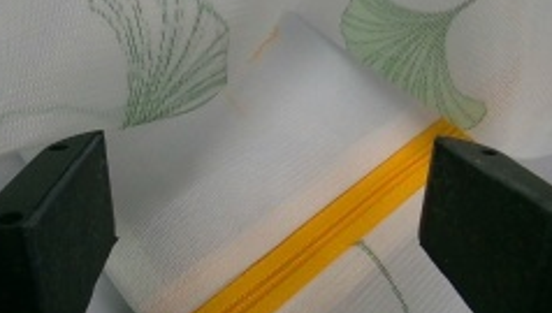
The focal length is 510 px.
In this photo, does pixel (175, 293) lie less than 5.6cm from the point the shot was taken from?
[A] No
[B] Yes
[A] No
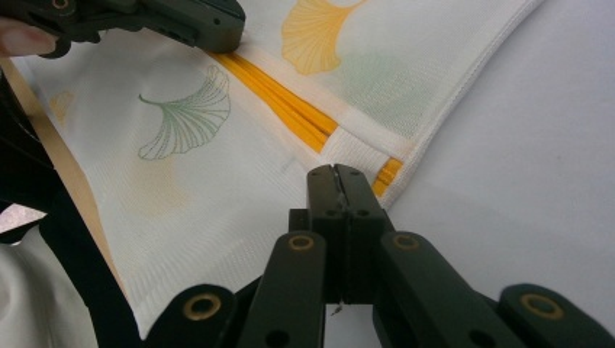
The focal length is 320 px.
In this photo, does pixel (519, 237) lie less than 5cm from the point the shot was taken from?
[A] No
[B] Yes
[A] No
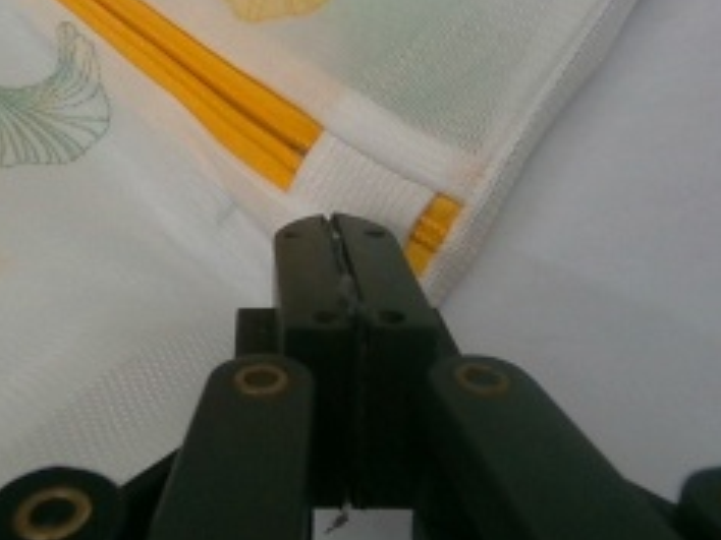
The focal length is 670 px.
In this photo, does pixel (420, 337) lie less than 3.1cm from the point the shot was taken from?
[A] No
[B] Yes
[A] No
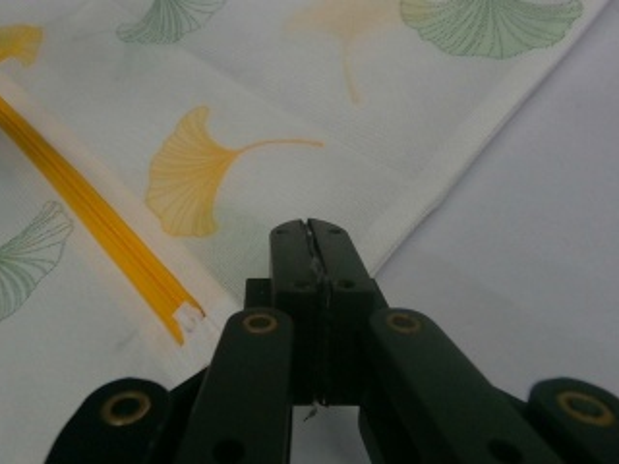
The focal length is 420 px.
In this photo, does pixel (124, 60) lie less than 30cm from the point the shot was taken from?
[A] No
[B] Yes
[B] Yes
